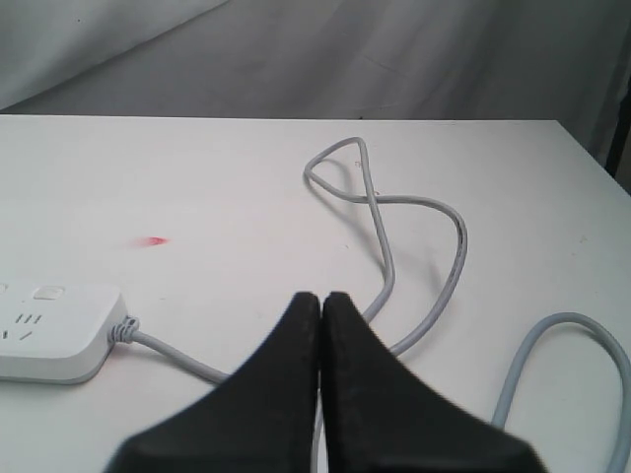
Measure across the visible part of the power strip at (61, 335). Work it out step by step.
Actual size: about 6.9 cm
Opposite edges: (59, 382), (64, 285)
Apparent size = sqrt((64 - 59)^2 + (382 - 285)^2) = 97 px
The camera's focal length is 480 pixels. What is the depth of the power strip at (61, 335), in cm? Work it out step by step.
Depth = focal length * actual size / apparent size = 480 * 6.9 / 97 = 34.1 cm
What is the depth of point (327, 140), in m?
0.61
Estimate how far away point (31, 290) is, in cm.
34.3
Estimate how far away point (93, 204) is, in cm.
49.0
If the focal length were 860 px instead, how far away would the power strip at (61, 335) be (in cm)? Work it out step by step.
Depth = focal length * actual size / apparent size = 860 * 6.9 / 97 = 61.2 cm
